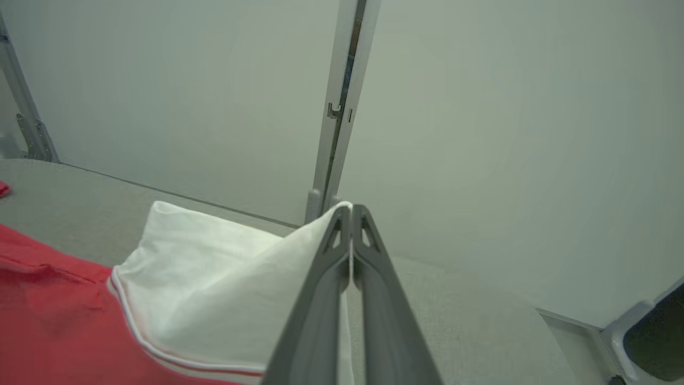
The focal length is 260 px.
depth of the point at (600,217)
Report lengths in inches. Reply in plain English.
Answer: From the lens, the point at (600,217) is about 27.3 inches away.
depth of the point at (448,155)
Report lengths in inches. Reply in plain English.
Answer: From the lens, the point at (448,155) is about 27.5 inches away.
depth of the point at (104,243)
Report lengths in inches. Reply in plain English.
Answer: From the lens, the point at (104,243) is about 13.6 inches away.
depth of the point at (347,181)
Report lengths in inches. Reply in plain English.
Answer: From the lens, the point at (347,181) is about 31.4 inches away.
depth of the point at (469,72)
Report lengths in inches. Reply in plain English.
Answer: From the lens, the point at (469,72) is about 23.4 inches away.
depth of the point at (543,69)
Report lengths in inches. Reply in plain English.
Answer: From the lens, the point at (543,69) is about 22.2 inches away.
